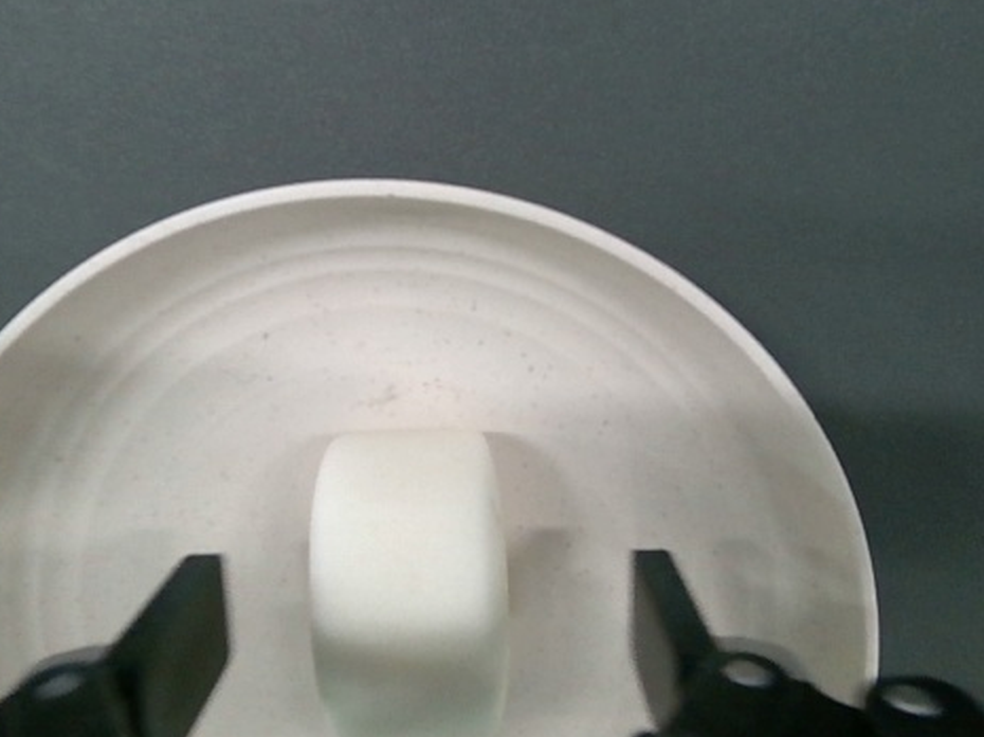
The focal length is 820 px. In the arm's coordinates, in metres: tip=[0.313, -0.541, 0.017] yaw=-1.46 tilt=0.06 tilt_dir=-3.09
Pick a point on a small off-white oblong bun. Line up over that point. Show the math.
Small off-white oblong bun: pixel (409, 583)
Where the gripper would land: (431, 615)
Error right in the image ≈ -0.002 m
Error up in the image ≈ 0.015 m
Image right, in the arm's axes = (cos(yaw), sin(yaw)) = (cos(-1.46), sin(-1.46)) = (0.111, -0.994)
Image up, in the arm's axes = (-sin(yaw), cos(yaw)) = (0.994, 0.111)
Move = error right × image right + error up × image up = -0.002 × (0.111, -0.994) + 0.015 × (0.994, 0.111) = (0.015, 0.004) m
Target = tip + move = (0.313, -0.541) + (0.015, 0.004) = (0.328, -0.537) m
Length of the move = √(0.015² + 0.004²) = 0.016 m
Lined up already (within 0.02 m)? 0.016 < 0.02, so yes
